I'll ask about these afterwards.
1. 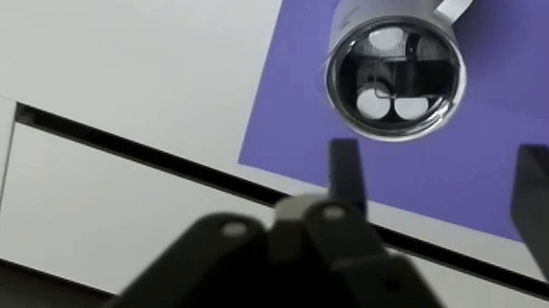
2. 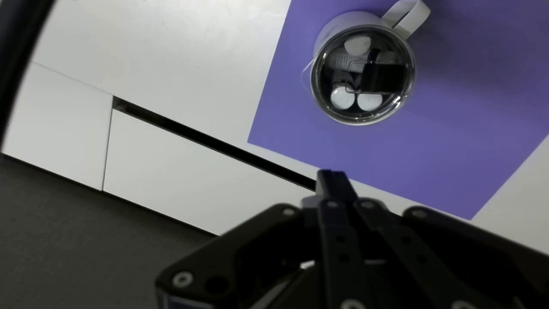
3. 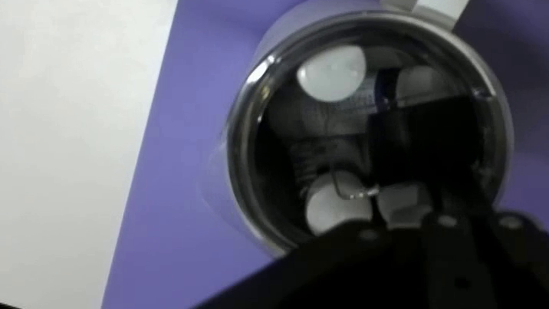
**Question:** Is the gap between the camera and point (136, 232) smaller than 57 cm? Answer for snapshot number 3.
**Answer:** yep

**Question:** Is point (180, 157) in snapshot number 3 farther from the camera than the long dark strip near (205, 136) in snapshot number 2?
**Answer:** nope

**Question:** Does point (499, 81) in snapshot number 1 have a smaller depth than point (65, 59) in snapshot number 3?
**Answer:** nope

